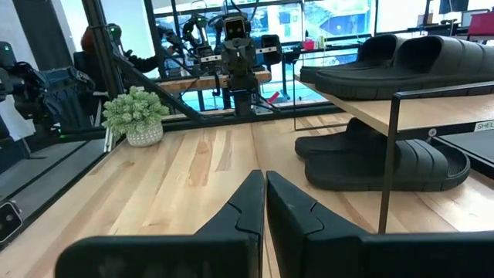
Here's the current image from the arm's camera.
* **true width of the plant (millimeters):** 138
* **the plant distance to camera (millimeters):** 602
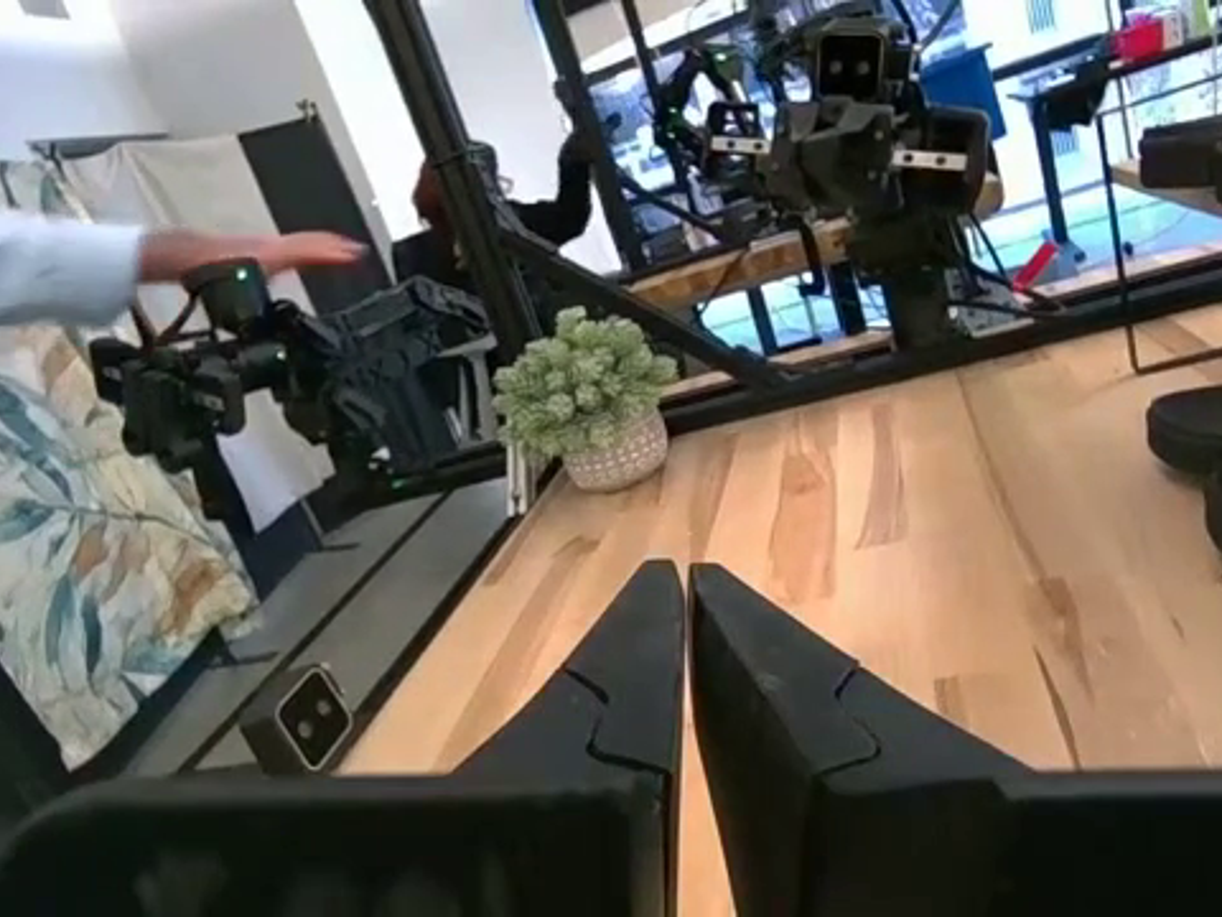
* **the plant distance to camera (millimeters):** 654
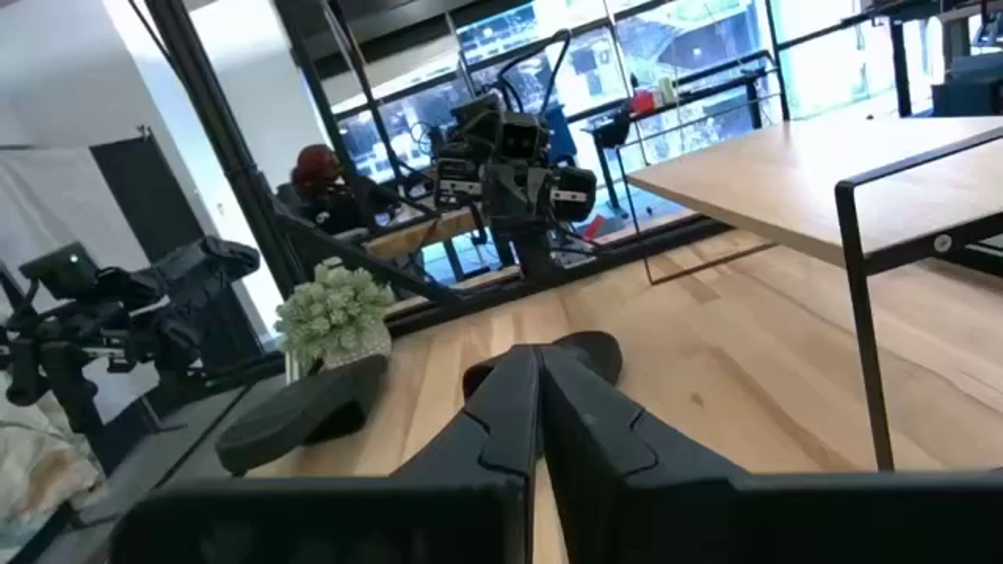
* **the plant distance to camera (millimeters):** 636
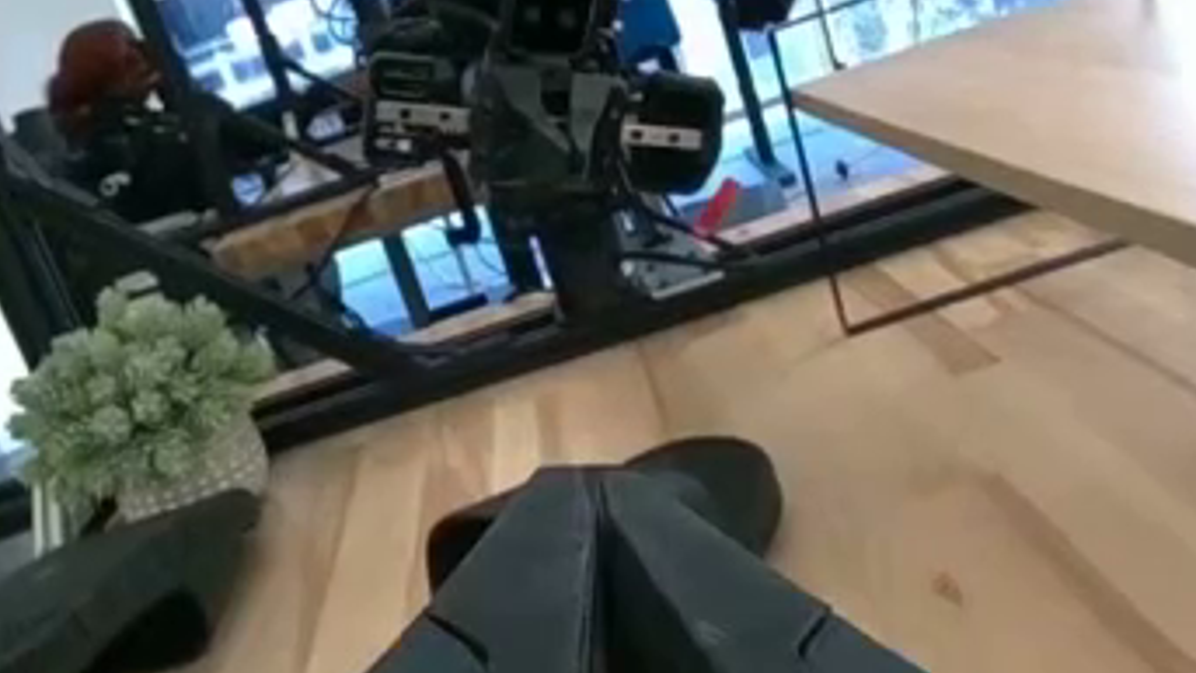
* **the plant distance to camera (millimeters):** 632
